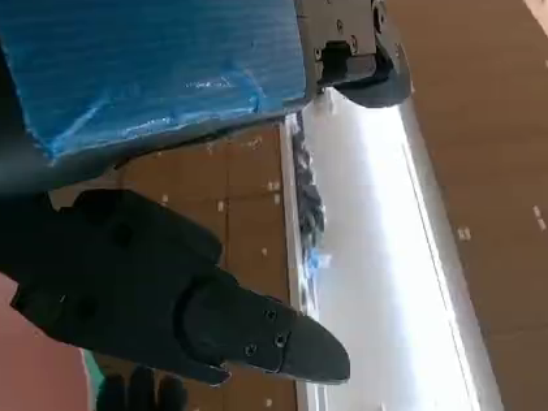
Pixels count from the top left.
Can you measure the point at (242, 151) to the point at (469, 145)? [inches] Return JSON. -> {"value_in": 40.5}
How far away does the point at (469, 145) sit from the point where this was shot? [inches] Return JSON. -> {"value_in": 79.9}
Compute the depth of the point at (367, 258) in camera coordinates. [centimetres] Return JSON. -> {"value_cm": 212.1}
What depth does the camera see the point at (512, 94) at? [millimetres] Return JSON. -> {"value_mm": 2147}
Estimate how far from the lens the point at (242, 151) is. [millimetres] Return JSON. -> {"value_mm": 2446}
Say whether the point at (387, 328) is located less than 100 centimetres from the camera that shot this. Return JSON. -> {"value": false}
